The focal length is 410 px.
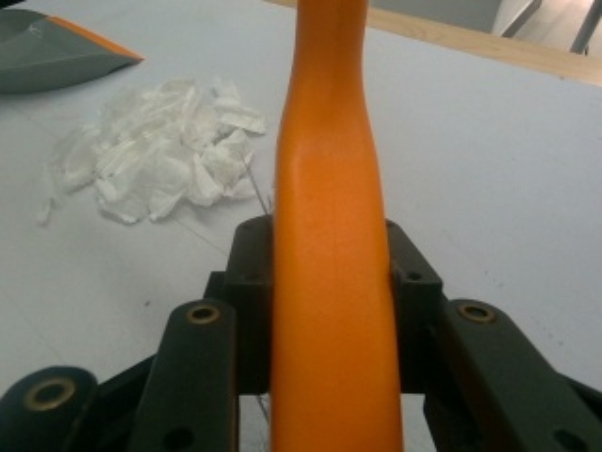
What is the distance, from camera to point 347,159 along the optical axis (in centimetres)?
9.0

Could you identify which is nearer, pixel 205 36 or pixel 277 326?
pixel 277 326

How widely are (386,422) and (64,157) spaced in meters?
0.277

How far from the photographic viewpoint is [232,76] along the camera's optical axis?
0.359m

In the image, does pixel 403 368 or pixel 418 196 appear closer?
pixel 403 368

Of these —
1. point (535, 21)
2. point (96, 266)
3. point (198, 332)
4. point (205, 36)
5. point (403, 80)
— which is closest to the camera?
point (198, 332)

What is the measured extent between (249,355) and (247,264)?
0.058 ft

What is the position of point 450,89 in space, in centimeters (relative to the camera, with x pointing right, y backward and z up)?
(12.1, -33.8, 11.1)

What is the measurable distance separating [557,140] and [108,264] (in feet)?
0.994

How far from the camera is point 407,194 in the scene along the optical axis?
0.257 meters

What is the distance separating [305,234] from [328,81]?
38mm

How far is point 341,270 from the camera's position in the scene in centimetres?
7.8

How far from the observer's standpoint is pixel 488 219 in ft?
0.797

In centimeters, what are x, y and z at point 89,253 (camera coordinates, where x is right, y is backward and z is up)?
(-12.1, -22.6, -1.6)

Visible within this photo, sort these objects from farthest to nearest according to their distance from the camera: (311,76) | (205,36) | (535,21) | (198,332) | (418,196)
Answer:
(535,21) → (205,36) → (418,196) → (311,76) → (198,332)

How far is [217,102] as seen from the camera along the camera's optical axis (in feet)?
0.959

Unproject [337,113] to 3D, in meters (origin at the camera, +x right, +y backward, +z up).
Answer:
(0.008, -0.094, 0.026)

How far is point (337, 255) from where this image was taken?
0.262 feet

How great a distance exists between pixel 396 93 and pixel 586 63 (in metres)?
0.204

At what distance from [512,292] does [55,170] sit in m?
0.293

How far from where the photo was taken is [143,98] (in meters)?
0.262

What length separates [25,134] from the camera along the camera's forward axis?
0.997ft
